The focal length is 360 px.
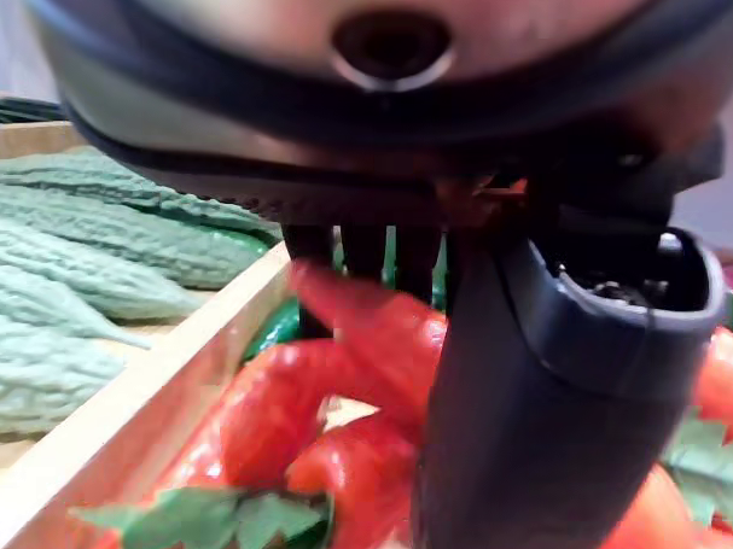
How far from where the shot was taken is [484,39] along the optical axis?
0.040 metres

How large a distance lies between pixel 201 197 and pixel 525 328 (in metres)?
0.064

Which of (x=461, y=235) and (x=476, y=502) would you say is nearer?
(x=476, y=502)

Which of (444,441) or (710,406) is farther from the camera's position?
(710,406)

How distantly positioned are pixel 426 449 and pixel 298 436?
0.046 meters

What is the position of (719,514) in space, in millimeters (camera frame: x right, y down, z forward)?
(105, 71, 95)

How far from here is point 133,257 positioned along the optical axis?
0.234 meters

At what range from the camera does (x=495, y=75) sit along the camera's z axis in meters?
0.042

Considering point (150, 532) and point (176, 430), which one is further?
point (176, 430)

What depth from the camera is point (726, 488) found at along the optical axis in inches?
3.84

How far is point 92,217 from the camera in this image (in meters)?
0.249

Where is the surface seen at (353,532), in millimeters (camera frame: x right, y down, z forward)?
(-3, 65, 89)

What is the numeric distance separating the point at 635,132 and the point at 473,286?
3.0cm

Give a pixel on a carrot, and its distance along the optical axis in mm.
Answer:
[361, 331], 94 mm

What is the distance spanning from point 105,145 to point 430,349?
74 mm

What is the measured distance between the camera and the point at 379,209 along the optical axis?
0.067 metres

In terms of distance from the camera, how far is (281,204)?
0.070 m

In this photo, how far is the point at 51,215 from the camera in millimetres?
246
